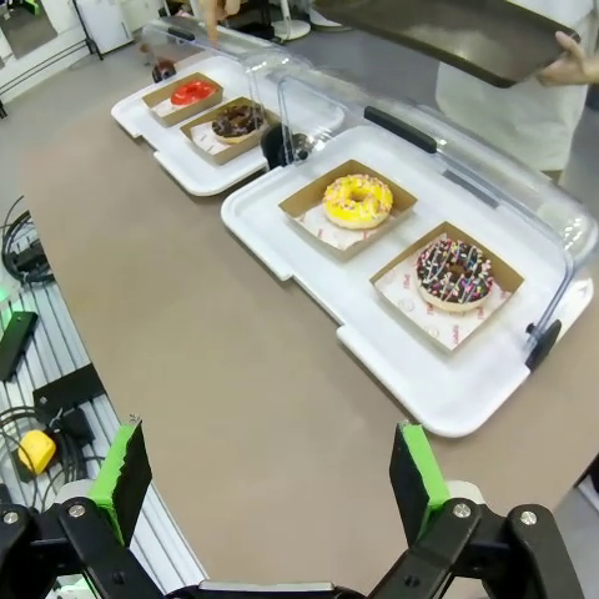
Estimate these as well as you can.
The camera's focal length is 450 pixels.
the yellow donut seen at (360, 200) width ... 92 mm.
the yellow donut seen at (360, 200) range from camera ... 599 mm.
